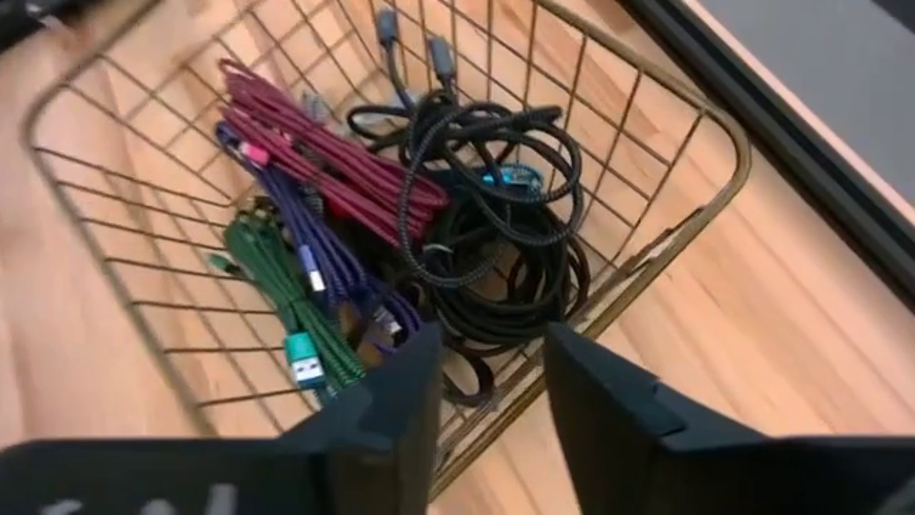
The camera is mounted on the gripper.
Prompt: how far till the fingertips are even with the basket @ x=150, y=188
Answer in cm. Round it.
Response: 28 centimeters.

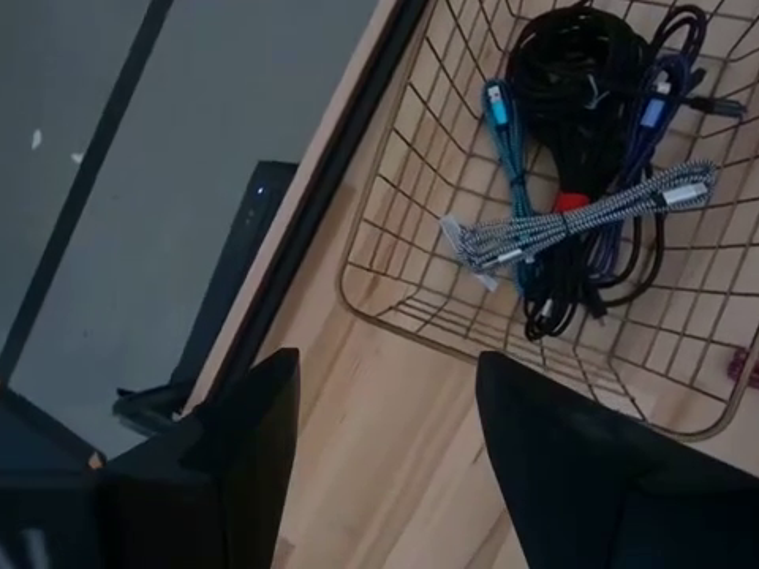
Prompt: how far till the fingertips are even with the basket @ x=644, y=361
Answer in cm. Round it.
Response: 23 centimeters.

